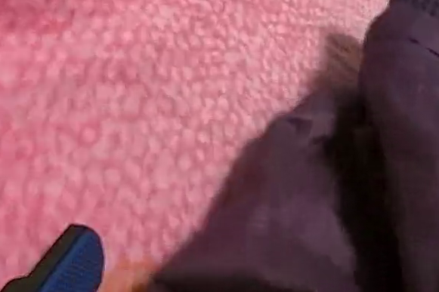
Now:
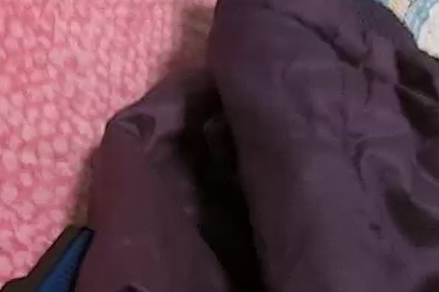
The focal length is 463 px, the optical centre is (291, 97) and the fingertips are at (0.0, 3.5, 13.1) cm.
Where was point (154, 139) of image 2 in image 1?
[309, 138]
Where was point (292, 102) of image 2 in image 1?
[432, 118]
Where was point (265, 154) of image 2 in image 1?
[409, 156]
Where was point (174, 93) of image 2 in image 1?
[326, 104]
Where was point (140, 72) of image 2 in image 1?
[293, 83]
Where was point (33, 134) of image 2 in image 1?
[209, 119]
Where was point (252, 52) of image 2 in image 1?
[401, 75]
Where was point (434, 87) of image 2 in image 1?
out of view
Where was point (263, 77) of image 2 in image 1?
[409, 96]
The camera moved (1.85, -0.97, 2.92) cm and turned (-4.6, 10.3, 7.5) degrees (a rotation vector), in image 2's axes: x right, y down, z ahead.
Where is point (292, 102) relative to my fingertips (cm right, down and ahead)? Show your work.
Same point in image 1: (432, 118)
Lens distortion: too large to triangulate
Depth ≈ 13.2 cm
Right of the camera = (x − centre x) × depth ÷ focal length = (292 − 291) × 13.2 ÷ 463 = 0.0 cm
Down from the camera = (y − centre y) × depth ÷ focal length = (102 − 97) × 13.2 ÷ 463 = 0.1 cm
Offset = (right, down, depth) − fingertips = (0.0, 0.1, 13.2) − (0.0, 3.5, 13.1) = (0.0, -3.4, 0.1) cm
Between the fingers? no
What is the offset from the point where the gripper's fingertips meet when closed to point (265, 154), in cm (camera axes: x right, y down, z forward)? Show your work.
Same point in image 1: (409, 156)
Lens distortion: small
Without the rotation = (409, 156) rotated by (4.6, -10.3, -7.5) degrees = (327, 107)
Parallax in x = 327 − 265 = 62 px
Pixels from centre = 327 − 291 = 36 px
Depth = (focal length × move right − pixels from centre × move ahead) ÷ parallax = (463 × 1.85 − 36 × 2.92) ÷ 62 = (856.55 − 105.12) ÷ 62 = 751.43 ÷ 62 = 12.1 cm
Right of the camera = (x − centre x) × depth ÷ focal length = (265 − 291) × 12.1 ÷ 463 = -0.7 cm
Down from the camera = (y − centre y) × depth ÷ focal length = (154 − 97) × 12.1 ÷ 463 = 1.5 cm
Offset = (right, down, depth) − fingertips = (-0.7, 1.5, 12.1) − (0.0, 3.5, 13.1) = (-0.7, -2.0, -1.0) cm
Between the fingers? no
